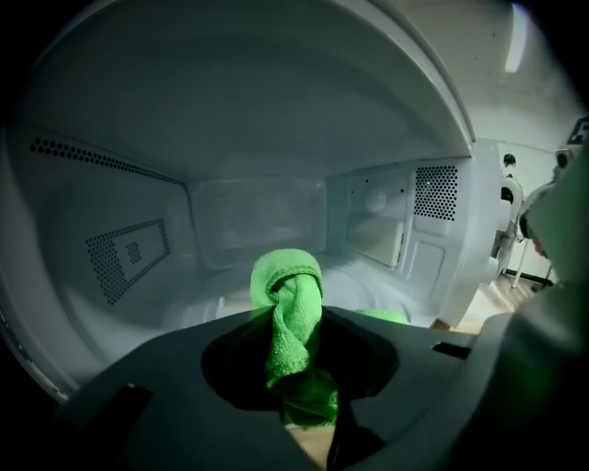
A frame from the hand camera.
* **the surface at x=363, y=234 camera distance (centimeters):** 22.4
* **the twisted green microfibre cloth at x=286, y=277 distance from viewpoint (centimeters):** 8.4
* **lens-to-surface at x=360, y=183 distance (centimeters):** 21.4
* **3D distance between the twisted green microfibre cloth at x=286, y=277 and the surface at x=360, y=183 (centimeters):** 20.8
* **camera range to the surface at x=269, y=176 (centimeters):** 24.0
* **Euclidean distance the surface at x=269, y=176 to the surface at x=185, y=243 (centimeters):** 18.9
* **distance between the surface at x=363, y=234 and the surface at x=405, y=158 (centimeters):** 13.2
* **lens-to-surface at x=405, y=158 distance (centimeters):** 13.0
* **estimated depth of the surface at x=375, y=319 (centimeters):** 6.5
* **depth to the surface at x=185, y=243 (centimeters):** 20.0
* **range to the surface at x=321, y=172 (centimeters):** 23.8
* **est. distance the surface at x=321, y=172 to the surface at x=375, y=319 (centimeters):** 23.7
